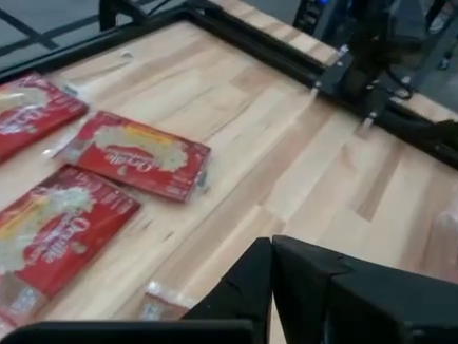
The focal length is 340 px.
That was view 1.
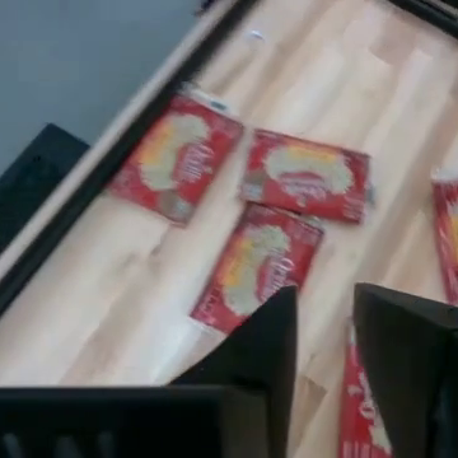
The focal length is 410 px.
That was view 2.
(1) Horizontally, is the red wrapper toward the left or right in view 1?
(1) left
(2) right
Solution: (1)
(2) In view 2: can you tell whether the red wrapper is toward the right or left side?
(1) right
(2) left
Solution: (1)
